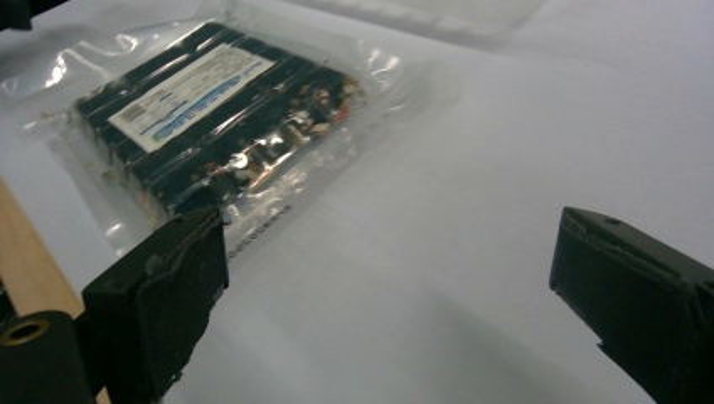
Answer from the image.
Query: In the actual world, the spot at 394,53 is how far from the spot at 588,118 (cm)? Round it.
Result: Around 13 centimetres.
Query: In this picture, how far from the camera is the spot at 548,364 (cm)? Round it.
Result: Around 13 centimetres.
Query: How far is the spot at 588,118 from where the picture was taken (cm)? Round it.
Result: Around 19 centimetres.
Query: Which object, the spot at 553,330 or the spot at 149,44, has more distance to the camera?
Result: The spot at 149,44.
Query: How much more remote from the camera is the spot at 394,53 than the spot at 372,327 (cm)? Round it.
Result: Around 11 centimetres.
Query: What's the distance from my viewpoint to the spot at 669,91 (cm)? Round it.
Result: Around 19 centimetres.
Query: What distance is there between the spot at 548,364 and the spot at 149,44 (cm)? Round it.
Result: Around 38 centimetres.
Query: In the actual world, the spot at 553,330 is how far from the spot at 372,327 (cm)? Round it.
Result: Around 7 centimetres.
